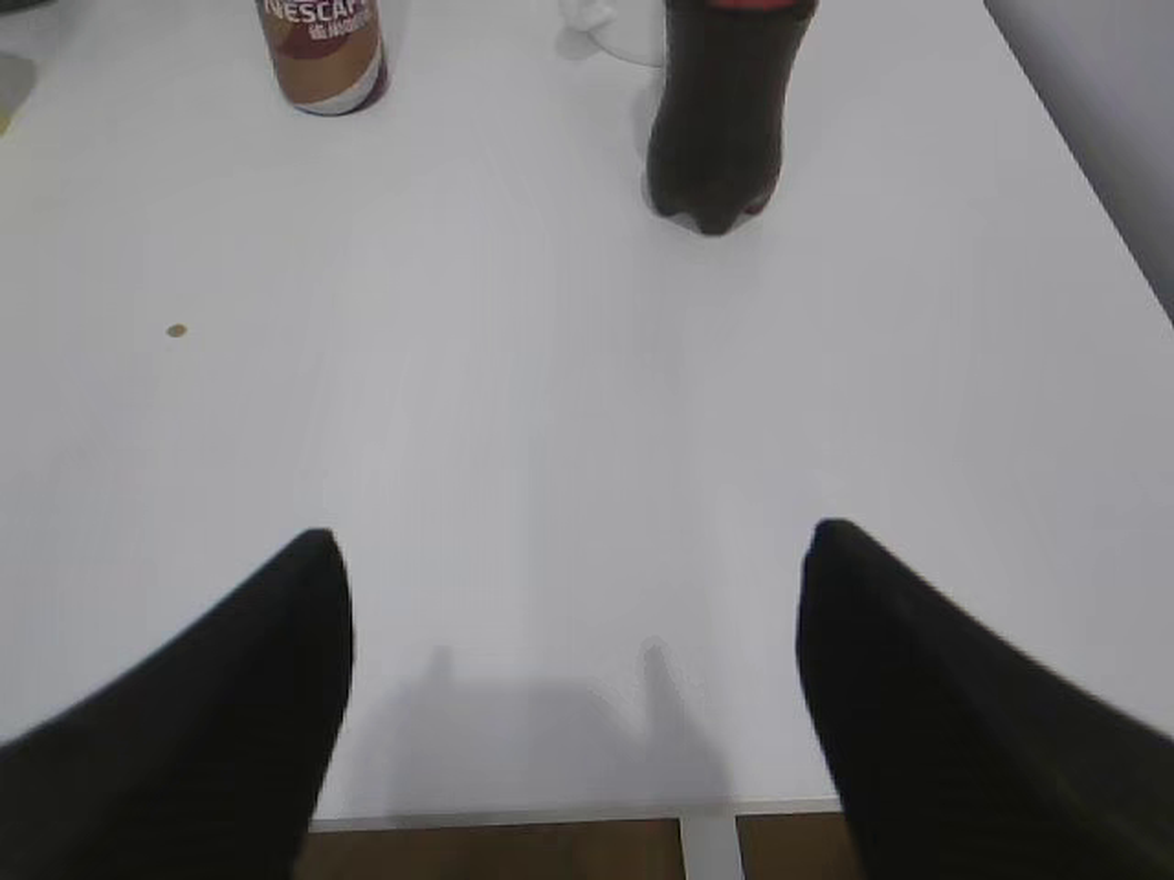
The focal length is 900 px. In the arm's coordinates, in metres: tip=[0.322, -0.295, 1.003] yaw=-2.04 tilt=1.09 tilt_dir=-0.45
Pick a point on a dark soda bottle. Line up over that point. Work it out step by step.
Dark soda bottle: pixel (721, 110)
Going straight down, the gripper lands at: (599, 871)
Offset right in the picture ≈ 0.056 m
Offset up in the picture ≈ 0.254 m
Picture right, in the arm's axes = (cos(yaw), sin(yaw)) = (cos(-2.04), sin(-2.04)) = (-0.452, -0.892)
Picture up, in the arm's axes = (-sin(yaw), cos(yaw)) = (0.892, -0.452)
Move = offset right × picture right + offset up × picture up = 0.056 × (-0.452, -0.892) + 0.254 × (0.892, -0.452) = (0.201, -0.165) m
Target = tip + move = (0.322, -0.295) + (0.201, -0.165) = (0.523, -0.460) m
Length of the move = √(0.201² + (-0.165)²) = 0.260 m
Lined up before the move (within 0.02 m)? 0.260 ≥ 0.02, so no
